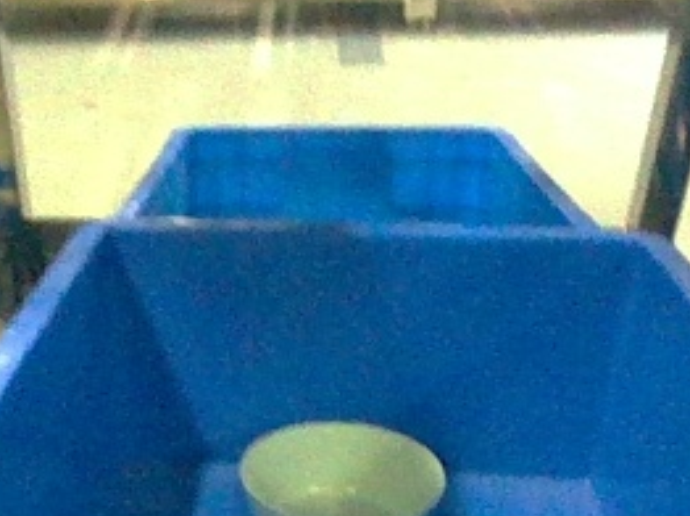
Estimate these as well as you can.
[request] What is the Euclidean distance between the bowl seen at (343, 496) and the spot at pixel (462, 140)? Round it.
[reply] 52 centimeters
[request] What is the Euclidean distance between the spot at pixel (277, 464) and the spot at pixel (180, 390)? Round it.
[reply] 9 centimeters
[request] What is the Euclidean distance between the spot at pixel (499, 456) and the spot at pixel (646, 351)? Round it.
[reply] 13 centimeters
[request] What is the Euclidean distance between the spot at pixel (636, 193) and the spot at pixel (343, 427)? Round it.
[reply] 55 centimeters
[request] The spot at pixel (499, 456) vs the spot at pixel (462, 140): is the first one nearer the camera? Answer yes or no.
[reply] Yes
